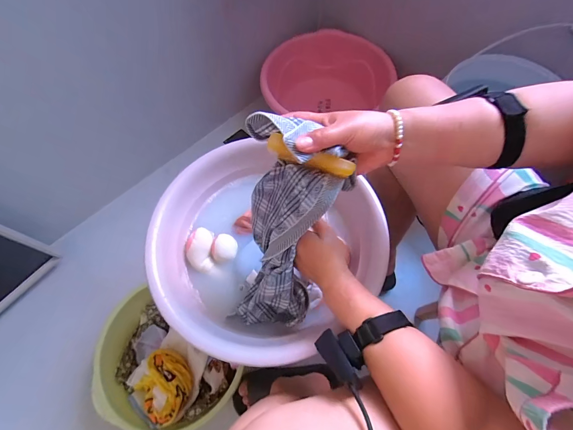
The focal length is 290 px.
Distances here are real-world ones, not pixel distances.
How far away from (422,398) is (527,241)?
178 millimetres

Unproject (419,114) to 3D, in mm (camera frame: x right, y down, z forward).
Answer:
(155, -118, 339)

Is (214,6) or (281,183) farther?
(214,6)

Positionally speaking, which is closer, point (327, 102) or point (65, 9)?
point (65, 9)

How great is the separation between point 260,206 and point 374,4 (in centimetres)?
108.3

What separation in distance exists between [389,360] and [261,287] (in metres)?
0.20

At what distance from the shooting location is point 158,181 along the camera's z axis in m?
1.14

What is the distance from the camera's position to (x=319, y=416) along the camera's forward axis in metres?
0.31

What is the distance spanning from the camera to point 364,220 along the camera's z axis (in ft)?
1.83

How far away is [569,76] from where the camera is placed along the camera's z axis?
75.2 cm

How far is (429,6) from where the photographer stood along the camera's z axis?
3.644 feet

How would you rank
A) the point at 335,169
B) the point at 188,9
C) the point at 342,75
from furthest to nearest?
the point at 342,75 → the point at 188,9 → the point at 335,169

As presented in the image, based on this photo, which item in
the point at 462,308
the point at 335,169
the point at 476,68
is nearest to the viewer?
the point at 335,169

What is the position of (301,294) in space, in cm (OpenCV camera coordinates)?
(2.4, 12.8, 46.8)

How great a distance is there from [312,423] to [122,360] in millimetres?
640

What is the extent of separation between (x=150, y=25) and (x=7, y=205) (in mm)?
732

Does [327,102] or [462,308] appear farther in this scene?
[327,102]

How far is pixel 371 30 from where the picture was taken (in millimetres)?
1251

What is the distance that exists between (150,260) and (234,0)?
0.96 m

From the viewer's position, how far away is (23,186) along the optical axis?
2.963 ft

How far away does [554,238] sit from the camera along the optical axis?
254 millimetres

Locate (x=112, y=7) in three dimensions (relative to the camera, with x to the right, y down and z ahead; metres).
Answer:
(-0.551, -0.655, 0.920)

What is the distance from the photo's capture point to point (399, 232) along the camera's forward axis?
2.321 feet
